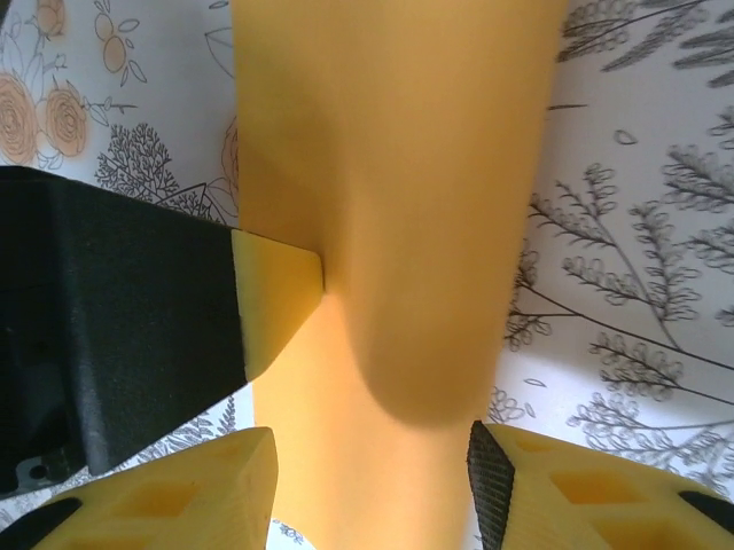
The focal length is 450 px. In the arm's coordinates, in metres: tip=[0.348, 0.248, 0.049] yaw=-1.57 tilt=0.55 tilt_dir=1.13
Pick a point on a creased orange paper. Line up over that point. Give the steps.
Creased orange paper: pixel (391, 115)
Where the gripper would land: (434, 380)
Gap right in the image ≈ -0.012 m
Gap up in the image ≈ 0.070 m
Image right, in the arm's axes = (cos(yaw), sin(yaw)) = (cos(-1.57), sin(-1.57)) = (0.001, -1.000)
Image up, in the arm's axes = (-sin(yaw), cos(yaw)) = (1.000, 0.001)
Move = gap right × image right + gap up × image up = -0.012 × (0.001, -1.000) + 0.070 × (1.000, 0.001) = (0.070, 0.012) m
Goal = tip + move = (0.348, 0.248) + (0.070, 0.012) = (0.418, 0.260) m
Length of the move = √(0.070² + 0.012²) = 0.071 m
Lined up to begin with (within 0.02 m)? 0.071 ≥ 0.02, so no
